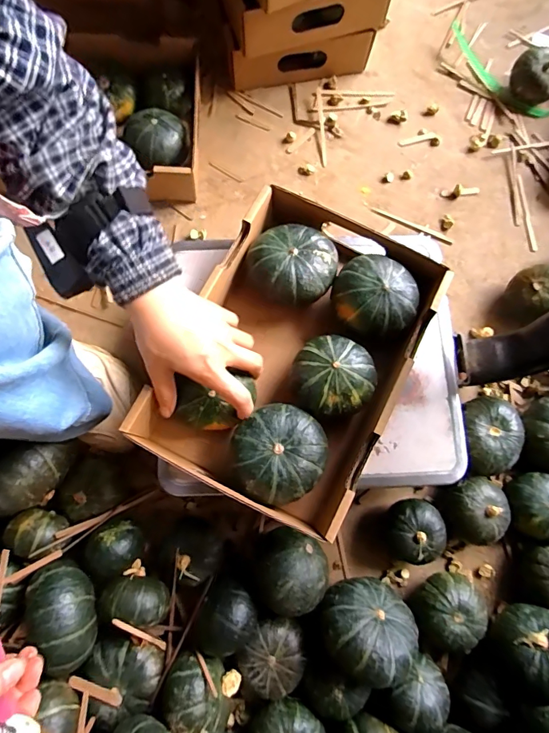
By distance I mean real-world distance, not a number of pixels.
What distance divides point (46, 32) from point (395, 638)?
56.6 centimetres

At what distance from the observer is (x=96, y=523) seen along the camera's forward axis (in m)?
0.49

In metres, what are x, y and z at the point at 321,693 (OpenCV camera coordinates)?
(0.049, 0.341, 0.447)

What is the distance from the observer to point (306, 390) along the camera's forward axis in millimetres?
430

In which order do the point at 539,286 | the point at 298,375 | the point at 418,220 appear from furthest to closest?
the point at 418,220
the point at 539,286
the point at 298,375

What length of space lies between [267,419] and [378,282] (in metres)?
0.18

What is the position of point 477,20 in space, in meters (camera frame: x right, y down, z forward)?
(0.339, -0.576, 0.717)

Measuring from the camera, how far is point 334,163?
0.66 metres

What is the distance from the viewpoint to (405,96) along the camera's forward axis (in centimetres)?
68.1

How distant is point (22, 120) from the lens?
0.28 meters

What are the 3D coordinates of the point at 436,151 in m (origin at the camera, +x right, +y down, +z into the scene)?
(0.250, -0.330, 0.663)

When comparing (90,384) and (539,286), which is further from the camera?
(539,286)

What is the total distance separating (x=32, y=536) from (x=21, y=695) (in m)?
0.17

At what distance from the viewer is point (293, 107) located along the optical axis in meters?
0.68

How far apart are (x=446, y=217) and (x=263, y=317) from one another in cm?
34.0

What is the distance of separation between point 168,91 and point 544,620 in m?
0.81

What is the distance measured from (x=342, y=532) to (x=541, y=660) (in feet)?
0.73

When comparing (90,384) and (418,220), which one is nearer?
(90,384)

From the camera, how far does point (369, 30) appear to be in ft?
2.05

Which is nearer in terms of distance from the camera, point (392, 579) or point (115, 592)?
point (115, 592)

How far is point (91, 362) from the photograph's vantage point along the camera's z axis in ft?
1.70

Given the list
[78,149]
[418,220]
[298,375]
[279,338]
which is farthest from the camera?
[418,220]

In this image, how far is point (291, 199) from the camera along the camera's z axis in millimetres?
467
